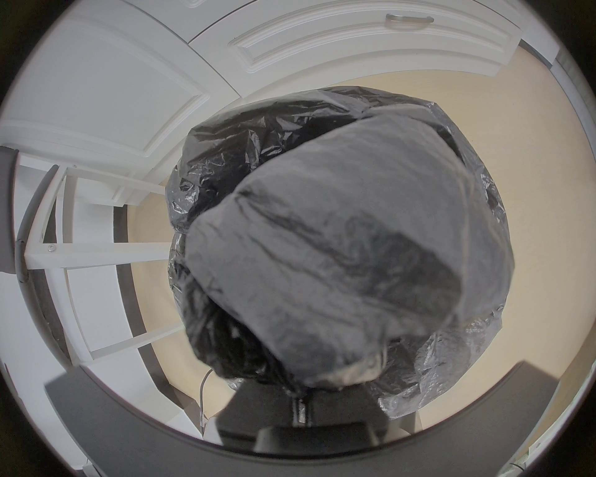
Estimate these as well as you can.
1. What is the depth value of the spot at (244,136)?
The distance between the lens and the spot at (244,136) is 8.7 cm.
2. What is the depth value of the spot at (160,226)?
The distance between the lens and the spot at (160,226) is 52.4 cm.
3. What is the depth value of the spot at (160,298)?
The distance between the lens and the spot at (160,298) is 54.2 cm.
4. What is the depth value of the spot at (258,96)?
The distance between the lens and the spot at (258,96) is 30.4 cm.
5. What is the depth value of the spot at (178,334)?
The distance between the lens and the spot at (178,334) is 51.4 cm.
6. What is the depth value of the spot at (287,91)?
The distance between the lens and the spot at (287,91) is 30.9 cm.
